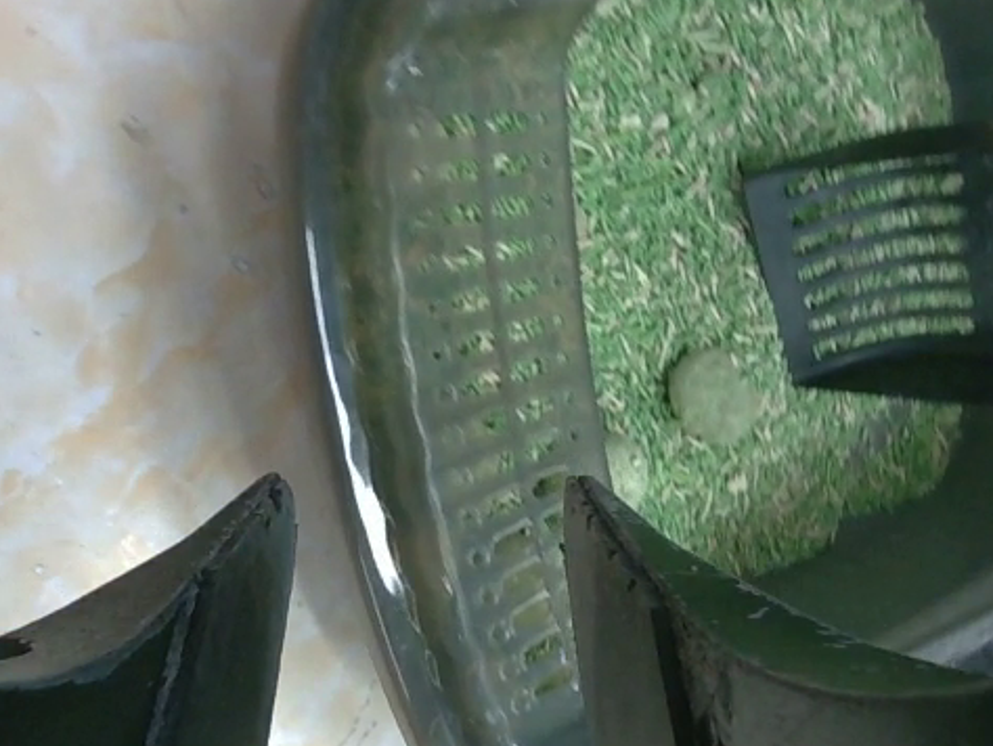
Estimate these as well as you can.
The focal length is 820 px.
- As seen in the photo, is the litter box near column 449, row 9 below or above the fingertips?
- Above
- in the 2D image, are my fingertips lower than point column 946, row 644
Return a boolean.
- False
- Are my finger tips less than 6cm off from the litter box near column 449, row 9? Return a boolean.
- False
